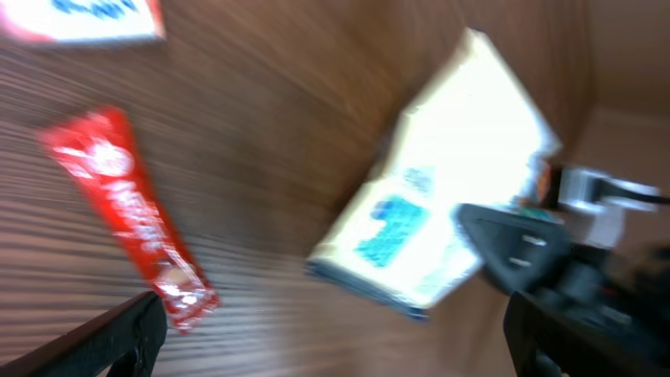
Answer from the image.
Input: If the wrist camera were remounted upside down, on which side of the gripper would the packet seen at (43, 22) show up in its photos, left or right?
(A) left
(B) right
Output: B
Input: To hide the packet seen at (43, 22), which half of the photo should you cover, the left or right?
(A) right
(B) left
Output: B
